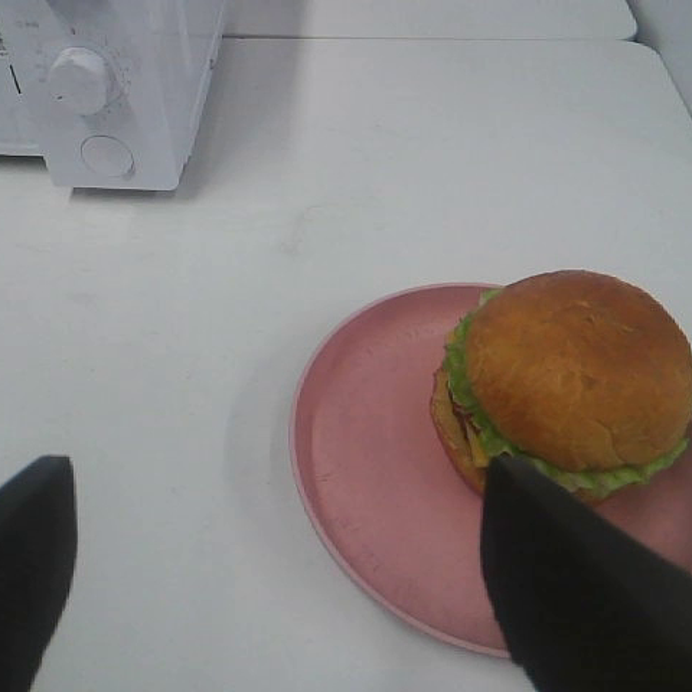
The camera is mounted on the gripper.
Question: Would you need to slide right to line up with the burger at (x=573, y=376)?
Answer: yes

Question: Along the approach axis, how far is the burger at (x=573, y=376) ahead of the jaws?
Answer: Roughly 181 millimetres ahead of the tips.

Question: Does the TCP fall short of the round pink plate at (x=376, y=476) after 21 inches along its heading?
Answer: no

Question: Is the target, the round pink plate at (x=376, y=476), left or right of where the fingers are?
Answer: Hmm, right.

